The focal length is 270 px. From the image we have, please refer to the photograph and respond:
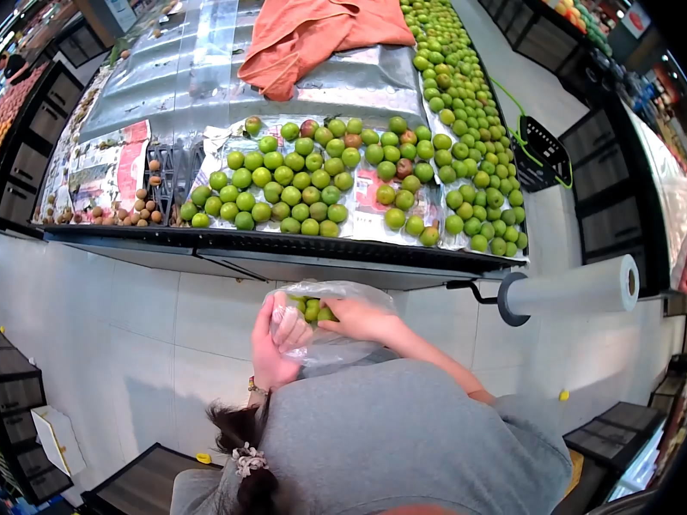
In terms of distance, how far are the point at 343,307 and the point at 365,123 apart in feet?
1.239

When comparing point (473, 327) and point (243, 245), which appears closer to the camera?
point (243, 245)

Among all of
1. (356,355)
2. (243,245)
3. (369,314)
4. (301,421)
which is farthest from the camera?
(243,245)

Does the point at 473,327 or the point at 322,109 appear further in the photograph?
the point at 473,327

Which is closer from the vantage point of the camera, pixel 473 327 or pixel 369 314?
pixel 369 314

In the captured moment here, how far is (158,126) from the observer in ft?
1.589

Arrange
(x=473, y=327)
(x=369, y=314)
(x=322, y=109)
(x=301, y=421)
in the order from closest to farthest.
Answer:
(x=301, y=421)
(x=369, y=314)
(x=322, y=109)
(x=473, y=327)

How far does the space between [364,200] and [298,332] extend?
28.9 cm

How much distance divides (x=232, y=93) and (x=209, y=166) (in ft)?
0.578

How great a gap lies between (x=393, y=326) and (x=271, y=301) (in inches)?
7.31

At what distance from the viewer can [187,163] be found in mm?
495

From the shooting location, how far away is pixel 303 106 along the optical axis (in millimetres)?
483

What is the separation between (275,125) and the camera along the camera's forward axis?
1.659ft

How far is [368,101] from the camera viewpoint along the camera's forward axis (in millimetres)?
486

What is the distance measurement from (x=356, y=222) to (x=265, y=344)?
27.6cm

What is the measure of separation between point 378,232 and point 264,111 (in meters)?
0.350

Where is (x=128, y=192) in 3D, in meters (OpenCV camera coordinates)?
(-0.518, -0.161, 0.470)

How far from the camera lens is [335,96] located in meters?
0.481

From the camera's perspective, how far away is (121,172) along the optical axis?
0.463 metres

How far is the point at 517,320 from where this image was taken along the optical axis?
47.6 cm

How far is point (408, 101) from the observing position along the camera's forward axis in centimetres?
49.7

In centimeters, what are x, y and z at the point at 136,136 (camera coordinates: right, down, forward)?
(-52.2, -31.4, 47.0)

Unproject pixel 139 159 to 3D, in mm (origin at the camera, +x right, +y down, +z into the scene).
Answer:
(-489, -241, 467)
